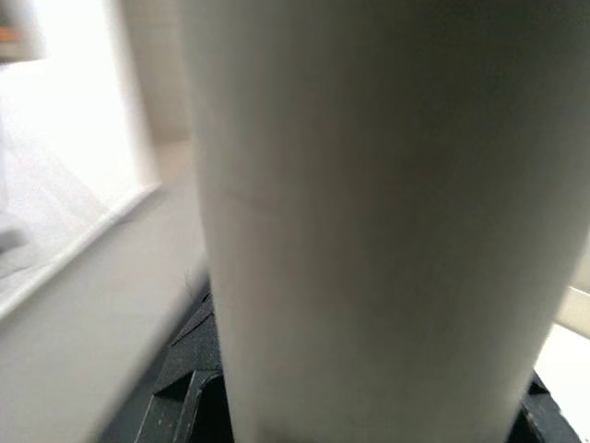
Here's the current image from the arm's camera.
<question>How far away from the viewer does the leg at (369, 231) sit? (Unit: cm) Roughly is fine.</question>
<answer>4 centimeters</answer>
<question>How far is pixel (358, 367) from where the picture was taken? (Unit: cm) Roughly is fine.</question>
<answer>5 centimeters</answer>
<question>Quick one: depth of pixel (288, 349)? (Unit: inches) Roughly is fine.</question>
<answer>2 inches</answer>
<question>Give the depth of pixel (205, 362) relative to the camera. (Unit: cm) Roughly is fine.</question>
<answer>6 centimeters</answer>
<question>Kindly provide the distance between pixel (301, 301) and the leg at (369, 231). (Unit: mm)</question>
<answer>14 millimeters</answer>
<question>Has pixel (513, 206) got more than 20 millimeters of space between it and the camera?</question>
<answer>Yes</answer>
